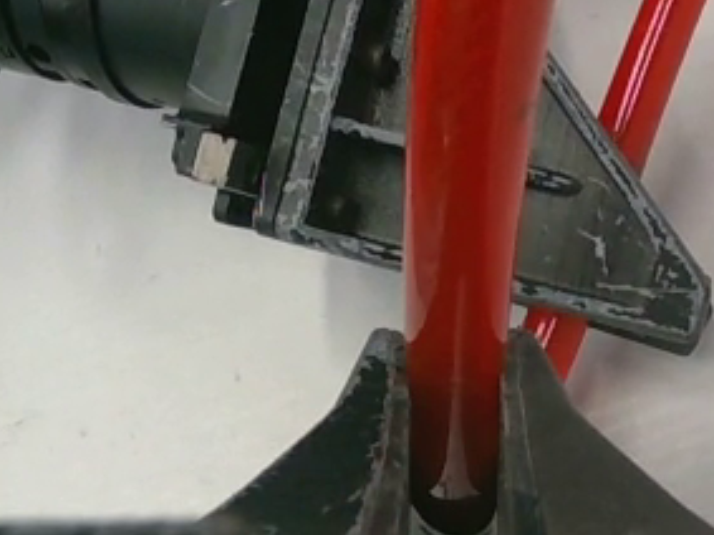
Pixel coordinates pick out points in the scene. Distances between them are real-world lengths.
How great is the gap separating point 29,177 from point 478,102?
25.9 centimetres

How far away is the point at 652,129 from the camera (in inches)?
7.70

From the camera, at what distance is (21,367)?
278 mm

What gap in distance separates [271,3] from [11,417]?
14.1 centimetres

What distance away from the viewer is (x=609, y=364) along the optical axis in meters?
0.212

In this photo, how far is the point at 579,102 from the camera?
184 millimetres

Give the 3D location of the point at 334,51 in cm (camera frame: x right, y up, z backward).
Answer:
(-0.4, 4.0, -18.4)

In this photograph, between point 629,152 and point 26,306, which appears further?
point 26,306

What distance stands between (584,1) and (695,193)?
0.081 metres

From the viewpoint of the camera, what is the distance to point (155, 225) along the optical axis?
11.43 inches

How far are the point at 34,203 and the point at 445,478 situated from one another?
0.229 metres

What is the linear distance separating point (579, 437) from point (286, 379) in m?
0.149

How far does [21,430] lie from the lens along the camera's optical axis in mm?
264

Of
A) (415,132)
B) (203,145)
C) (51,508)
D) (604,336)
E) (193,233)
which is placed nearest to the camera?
(415,132)

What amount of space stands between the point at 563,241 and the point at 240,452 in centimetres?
9.6

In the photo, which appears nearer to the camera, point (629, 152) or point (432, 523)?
point (432, 523)

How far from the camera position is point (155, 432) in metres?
0.248

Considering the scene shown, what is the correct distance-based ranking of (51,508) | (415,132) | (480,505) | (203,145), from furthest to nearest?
(51,508) > (203,145) > (480,505) > (415,132)

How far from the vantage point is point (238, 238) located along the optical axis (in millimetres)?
275

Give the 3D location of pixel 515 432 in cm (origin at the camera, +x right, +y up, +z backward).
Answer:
(1.7, -1.7, -10.2)

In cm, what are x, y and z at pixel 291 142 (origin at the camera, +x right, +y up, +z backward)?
(-1.2, 2.3, -18.6)

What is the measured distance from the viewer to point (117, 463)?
24.7cm

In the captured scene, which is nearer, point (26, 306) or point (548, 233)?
point (548, 233)
